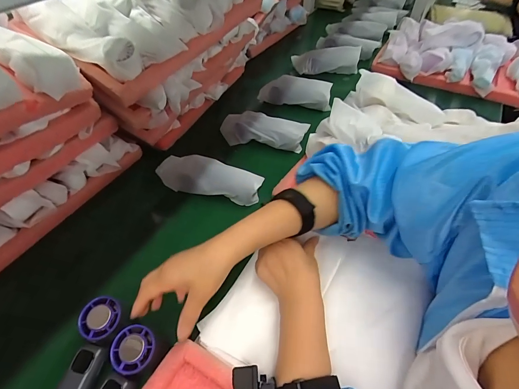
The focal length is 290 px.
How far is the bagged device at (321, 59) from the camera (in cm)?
88.8
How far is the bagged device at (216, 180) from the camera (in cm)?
56.1
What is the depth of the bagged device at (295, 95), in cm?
75.6
